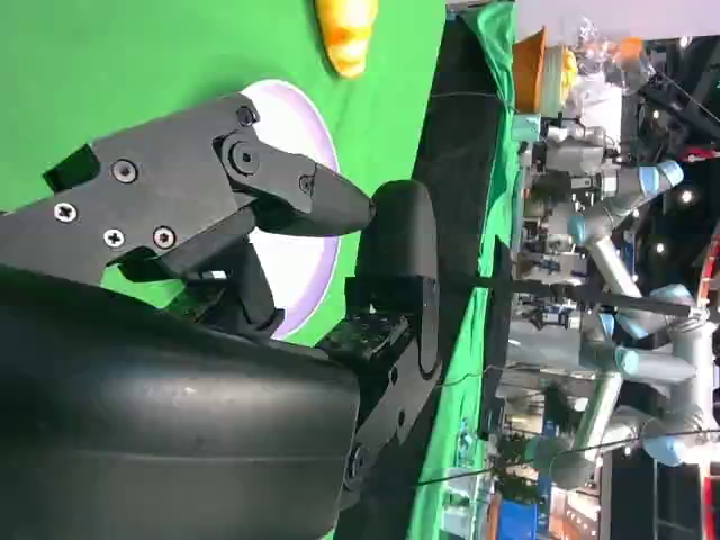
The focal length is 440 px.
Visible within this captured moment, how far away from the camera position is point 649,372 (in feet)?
4.056

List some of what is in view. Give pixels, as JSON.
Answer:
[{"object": "plate", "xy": [306, 264]}]

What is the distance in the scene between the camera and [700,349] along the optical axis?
1.204 m

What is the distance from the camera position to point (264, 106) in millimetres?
334

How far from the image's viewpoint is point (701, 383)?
3.963 ft

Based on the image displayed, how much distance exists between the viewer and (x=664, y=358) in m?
1.234
